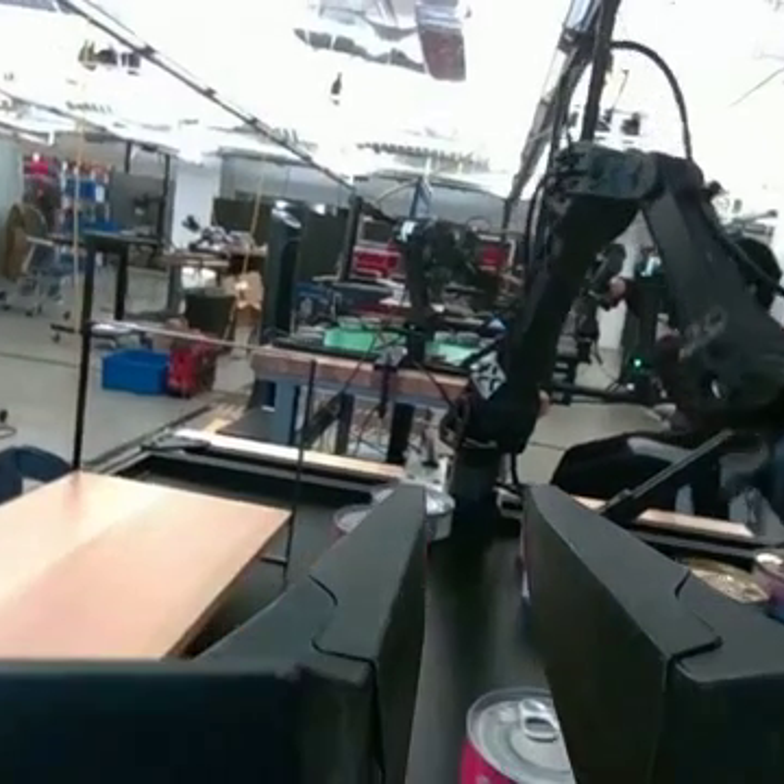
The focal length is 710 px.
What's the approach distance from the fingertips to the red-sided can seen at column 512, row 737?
About 0.218 m along the axis.
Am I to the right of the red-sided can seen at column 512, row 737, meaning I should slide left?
Nope
